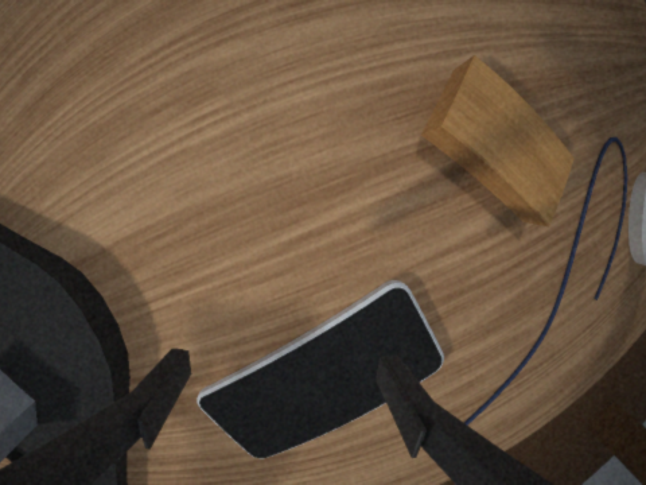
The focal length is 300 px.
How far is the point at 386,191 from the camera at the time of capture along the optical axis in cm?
15.1

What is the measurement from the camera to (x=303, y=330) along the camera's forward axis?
15.9cm

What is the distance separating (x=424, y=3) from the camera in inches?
5.29

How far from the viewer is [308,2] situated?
129 mm

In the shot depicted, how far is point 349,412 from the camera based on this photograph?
0.534ft

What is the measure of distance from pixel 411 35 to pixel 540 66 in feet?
0.340

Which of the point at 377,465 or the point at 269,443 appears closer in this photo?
the point at 269,443

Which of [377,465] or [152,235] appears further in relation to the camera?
[377,465]

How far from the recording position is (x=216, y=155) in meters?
0.140

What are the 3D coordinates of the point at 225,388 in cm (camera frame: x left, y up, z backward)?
(5.5, -8.5, -15.3)

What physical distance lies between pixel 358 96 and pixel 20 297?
0.266 m

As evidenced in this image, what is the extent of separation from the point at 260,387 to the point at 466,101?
0.184 meters

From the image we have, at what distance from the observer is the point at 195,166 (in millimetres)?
139

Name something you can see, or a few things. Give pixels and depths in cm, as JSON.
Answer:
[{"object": "tray", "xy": [18, 319], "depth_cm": 13.7}, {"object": "block", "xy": [501, 142], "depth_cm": 12.6}, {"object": "phone", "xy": [323, 375], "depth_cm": 15.6}, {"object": "box", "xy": [2, 407], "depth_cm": 11.5}]

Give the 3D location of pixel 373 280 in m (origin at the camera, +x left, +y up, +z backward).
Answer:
(-0.027, -0.020, -0.158)

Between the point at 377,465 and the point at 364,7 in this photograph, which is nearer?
the point at 364,7

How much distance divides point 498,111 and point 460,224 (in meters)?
0.065

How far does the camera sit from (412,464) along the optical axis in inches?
7.44
